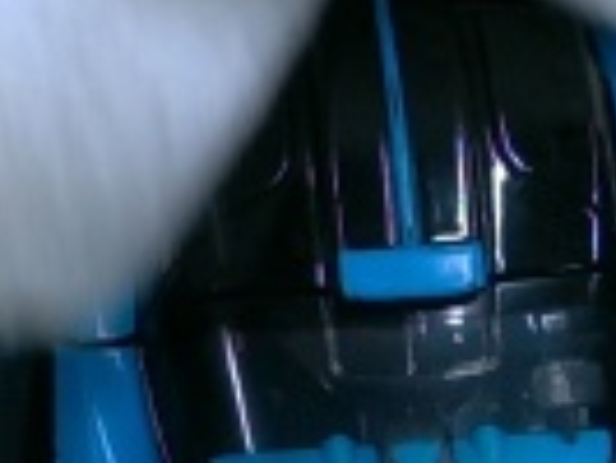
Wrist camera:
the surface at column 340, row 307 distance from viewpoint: 78mm
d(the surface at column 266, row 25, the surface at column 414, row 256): 22mm
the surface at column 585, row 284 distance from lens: 79mm
